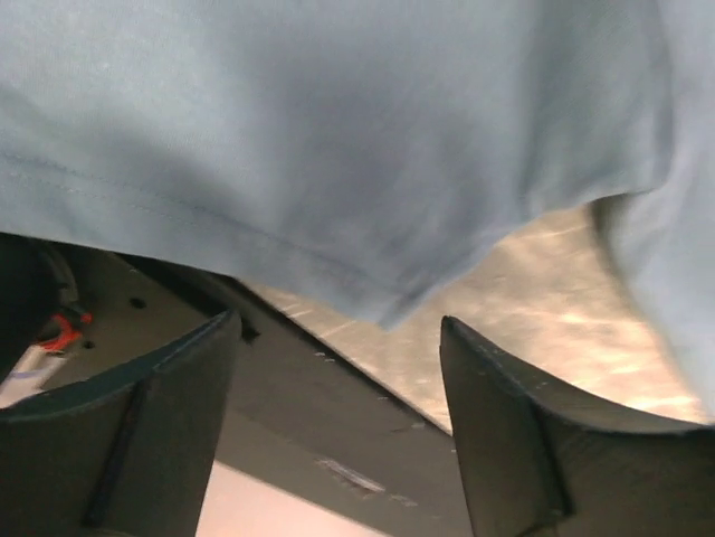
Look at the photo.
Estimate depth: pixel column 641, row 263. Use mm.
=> 167 millimetres.
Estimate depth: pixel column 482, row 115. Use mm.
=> 130 millimetres.
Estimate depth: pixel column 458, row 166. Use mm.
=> 141 millimetres.
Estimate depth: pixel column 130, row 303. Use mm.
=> 175 millimetres.
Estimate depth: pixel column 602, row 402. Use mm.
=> 79 millimetres.
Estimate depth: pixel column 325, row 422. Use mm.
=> 242 millimetres.
